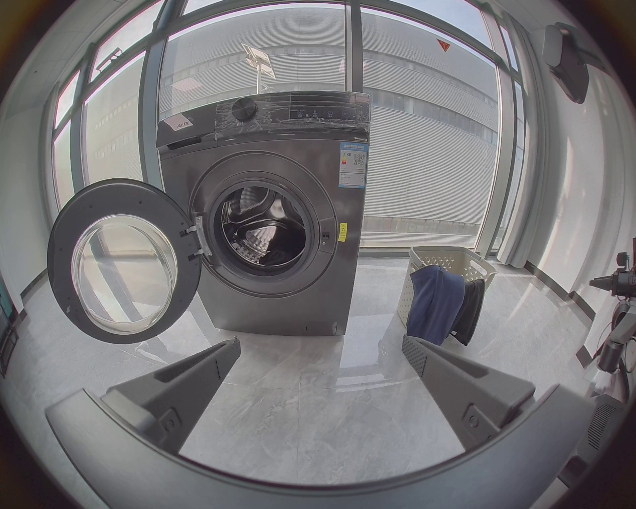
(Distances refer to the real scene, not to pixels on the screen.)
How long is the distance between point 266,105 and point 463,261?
3.390 feet

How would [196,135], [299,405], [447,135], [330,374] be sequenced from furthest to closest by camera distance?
[447,135]
[330,374]
[299,405]
[196,135]

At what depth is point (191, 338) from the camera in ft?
2.07

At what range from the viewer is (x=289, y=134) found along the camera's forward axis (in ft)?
1.14

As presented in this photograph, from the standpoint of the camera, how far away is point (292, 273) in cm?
53.9

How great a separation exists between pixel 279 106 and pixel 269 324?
71.7cm

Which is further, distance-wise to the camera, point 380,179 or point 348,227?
point 380,179

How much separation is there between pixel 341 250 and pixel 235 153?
0.39 m

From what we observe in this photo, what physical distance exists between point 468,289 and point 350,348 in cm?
51.4

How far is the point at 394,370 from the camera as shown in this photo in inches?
21.65

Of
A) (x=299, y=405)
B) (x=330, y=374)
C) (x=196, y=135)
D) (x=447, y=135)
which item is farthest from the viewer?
(x=447, y=135)

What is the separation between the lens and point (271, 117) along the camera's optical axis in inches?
12.74

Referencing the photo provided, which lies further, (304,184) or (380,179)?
(380,179)

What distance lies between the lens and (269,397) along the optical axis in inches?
18.33

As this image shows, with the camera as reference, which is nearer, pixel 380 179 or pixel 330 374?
pixel 330 374

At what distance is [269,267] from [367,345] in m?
0.52

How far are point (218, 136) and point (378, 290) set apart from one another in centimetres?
102.4

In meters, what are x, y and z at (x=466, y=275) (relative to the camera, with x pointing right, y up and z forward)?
(0.760, -0.109, 0.703)

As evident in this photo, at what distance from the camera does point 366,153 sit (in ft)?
1.23

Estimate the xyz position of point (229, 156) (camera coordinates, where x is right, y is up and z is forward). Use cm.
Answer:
(-22.3, 24.7, 37.0)

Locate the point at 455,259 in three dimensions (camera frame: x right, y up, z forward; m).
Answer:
(0.712, -0.031, 0.741)

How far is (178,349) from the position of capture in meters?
0.57

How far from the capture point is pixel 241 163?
384 mm
